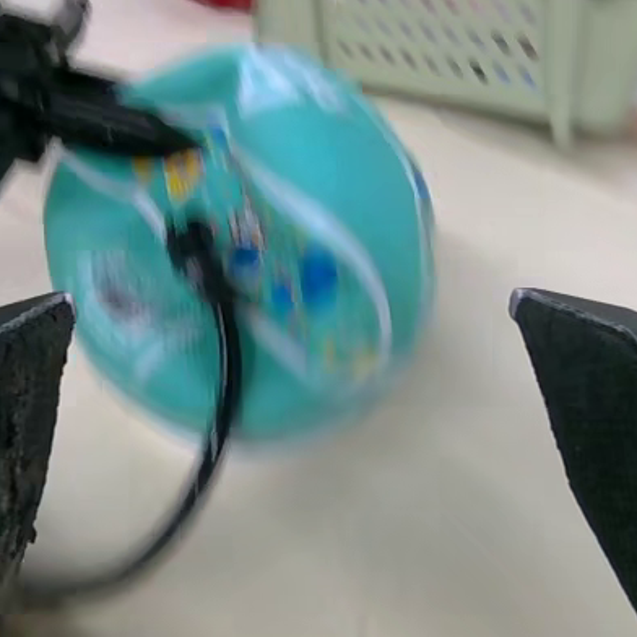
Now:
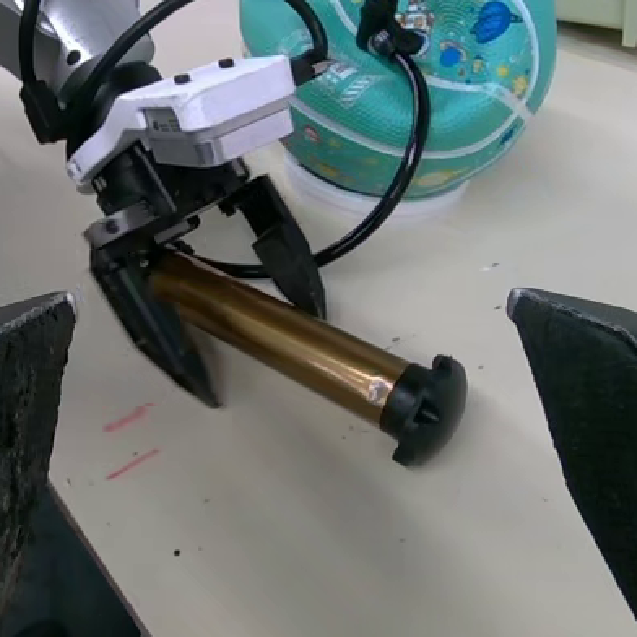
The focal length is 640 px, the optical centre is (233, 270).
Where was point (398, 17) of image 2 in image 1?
[221, 233]
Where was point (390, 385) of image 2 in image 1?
out of view
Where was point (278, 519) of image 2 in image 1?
out of view
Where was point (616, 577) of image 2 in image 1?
on the gripper
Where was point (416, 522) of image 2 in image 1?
out of view
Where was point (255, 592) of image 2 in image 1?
out of view
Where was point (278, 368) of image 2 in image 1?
out of view
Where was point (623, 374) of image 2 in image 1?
on the gripper
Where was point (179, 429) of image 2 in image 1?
out of view
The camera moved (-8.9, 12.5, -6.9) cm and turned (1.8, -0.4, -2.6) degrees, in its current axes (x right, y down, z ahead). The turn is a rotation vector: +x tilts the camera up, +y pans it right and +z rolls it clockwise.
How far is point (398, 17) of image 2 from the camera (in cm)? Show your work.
In image 1: (221, 233)
Lens distortion: small
With the camera's turn undone = (221, 233) rotated by (-1.8, 0.4, 2.6) degrees = (227, 253)
Disparity in y = 253 − 17 = 236 px
Pixels from centre = 253 − 270 = -17 px
Depth = (focal length × move down − pixels from centre × move ahead) / disparity = (640 × 12.5 − (-17) × (-6.9)) / 236 = (8000 − 117.3) / 236 = 7882.7 / 236 = 33.4 cm
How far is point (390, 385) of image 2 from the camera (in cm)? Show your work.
In image 1: out of view, so can't triangulate
Estimated depth ≈ 24.1 cm
